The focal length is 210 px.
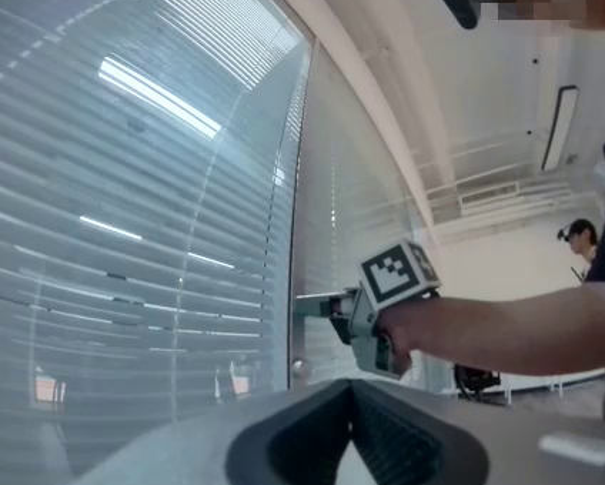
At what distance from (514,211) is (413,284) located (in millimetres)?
3679

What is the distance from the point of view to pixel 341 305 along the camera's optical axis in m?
0.261

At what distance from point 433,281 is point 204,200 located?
0.319 metres

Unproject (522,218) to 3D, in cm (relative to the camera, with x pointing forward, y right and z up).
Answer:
(225.9, 323.0, 47.9)

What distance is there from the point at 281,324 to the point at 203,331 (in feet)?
0.412

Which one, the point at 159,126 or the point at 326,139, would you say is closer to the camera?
the point at 159,126

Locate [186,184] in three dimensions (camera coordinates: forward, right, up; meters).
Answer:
(0.287, -0.161, 0.082)

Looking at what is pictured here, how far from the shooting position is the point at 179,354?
0.698ft

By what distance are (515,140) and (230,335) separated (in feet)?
11.505

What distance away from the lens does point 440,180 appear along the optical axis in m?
2.694

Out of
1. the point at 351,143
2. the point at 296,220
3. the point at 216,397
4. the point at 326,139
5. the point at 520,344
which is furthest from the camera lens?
the point at 351,143

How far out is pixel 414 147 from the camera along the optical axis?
2342mm

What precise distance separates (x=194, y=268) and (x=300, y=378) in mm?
221

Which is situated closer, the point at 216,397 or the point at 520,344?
the point at 520,344

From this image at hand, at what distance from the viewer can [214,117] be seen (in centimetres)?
35.3

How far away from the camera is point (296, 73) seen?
632mm

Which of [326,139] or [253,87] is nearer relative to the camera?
[253,87]

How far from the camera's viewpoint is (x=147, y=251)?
0.742 ft

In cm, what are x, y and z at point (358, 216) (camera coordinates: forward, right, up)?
(67.9, 17.9, 8.8)

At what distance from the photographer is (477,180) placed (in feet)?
8.348

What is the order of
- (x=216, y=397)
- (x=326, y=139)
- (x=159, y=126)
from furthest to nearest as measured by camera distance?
(x=326, y=139) > (x=159, y=126) > (x=216, y=397)

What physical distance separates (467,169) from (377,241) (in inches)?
110.58

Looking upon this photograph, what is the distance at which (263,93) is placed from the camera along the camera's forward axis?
1.541ft
